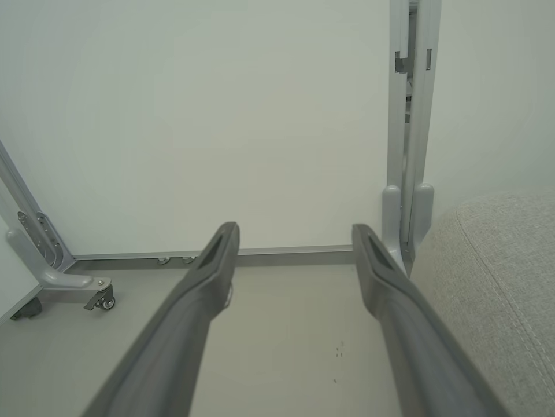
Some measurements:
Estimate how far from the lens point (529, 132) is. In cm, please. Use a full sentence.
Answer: Point (529, 132) is at a depth of 55 cm.
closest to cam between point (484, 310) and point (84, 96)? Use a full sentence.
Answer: In the depth comparison of point (484, 310) and point (84, 96), the closer one is point (484, 310).
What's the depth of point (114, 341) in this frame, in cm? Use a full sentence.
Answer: The scene depth at point (114, 341) is 69 cm.
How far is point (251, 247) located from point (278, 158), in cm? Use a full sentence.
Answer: Point (251, 247) and point (278, 158) are 27 cm apart.
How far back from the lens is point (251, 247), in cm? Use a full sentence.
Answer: The distance from the camera to point (251, 247) is 80 cm.
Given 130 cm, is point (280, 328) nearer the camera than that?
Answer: Yes
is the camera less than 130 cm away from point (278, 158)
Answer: Yes
